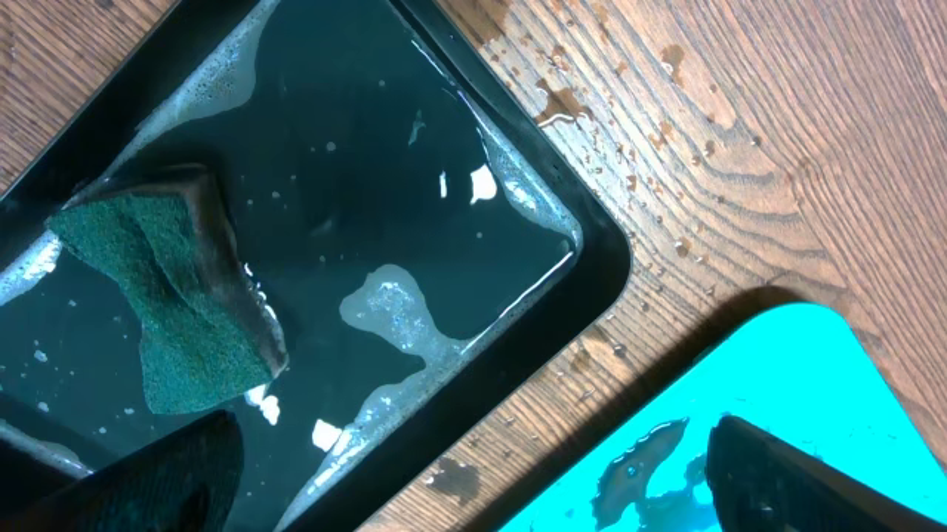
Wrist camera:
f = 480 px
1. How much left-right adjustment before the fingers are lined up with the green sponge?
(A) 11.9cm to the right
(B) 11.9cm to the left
B
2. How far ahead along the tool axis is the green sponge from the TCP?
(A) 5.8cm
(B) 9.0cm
B
